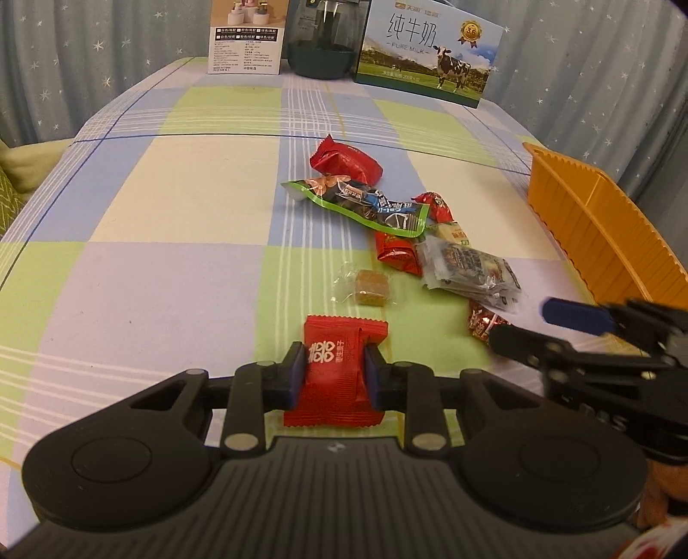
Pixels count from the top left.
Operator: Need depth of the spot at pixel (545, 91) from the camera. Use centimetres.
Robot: 69 cm
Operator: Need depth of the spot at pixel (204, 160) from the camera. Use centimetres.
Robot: 28 cm
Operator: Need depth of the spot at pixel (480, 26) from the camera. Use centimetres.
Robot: 43 cm
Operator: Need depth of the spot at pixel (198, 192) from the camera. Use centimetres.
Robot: 25 cm
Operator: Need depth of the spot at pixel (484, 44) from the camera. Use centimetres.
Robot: 46 cm
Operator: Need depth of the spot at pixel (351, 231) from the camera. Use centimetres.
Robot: 25 cm
